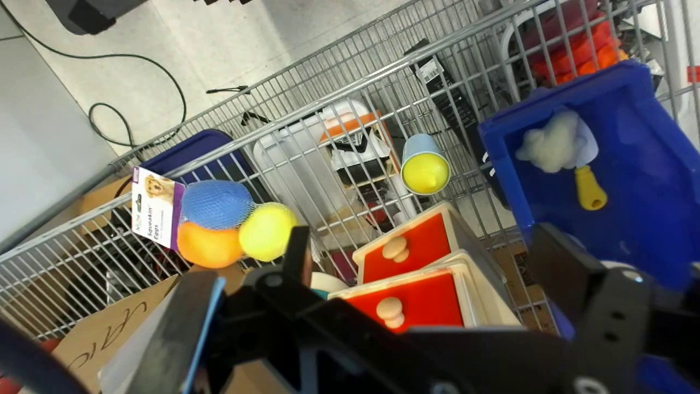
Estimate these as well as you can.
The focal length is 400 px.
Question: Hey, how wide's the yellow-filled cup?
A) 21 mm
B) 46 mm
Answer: B) 46 mm

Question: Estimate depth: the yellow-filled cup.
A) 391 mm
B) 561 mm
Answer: A) 391 mm

